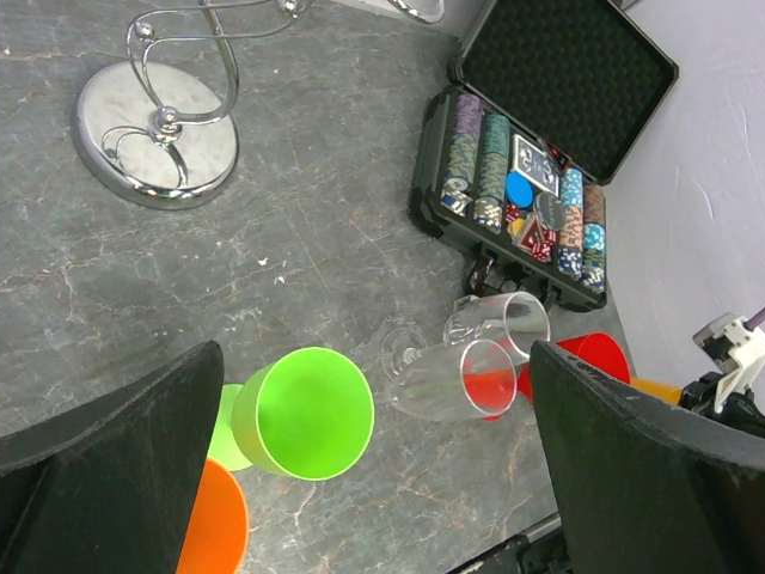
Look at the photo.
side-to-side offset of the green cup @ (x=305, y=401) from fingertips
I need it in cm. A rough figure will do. Seen from the wrist camera, the green cup @ (x=305, y=401) is offset from the fingertips by 5 centimeters left.
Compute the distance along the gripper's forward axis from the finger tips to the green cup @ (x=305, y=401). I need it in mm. Along the gripper's pointing direction, the green cup @ (x=305, y=401) lies ahead of the fingertips by 85 millimeters.
